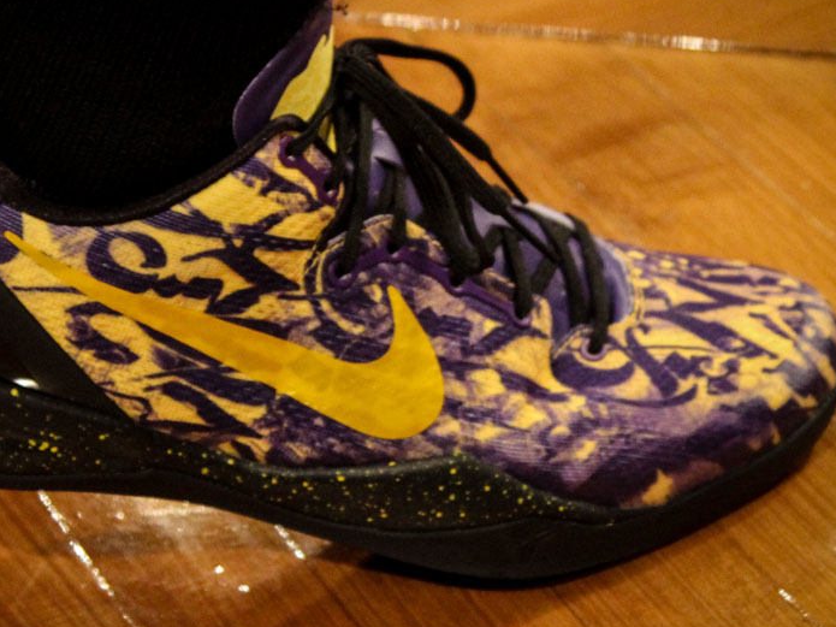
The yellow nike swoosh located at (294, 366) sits 50 cm from the camera.
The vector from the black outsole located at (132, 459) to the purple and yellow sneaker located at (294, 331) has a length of 6 cm.
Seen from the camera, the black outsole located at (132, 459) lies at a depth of 51 cm.
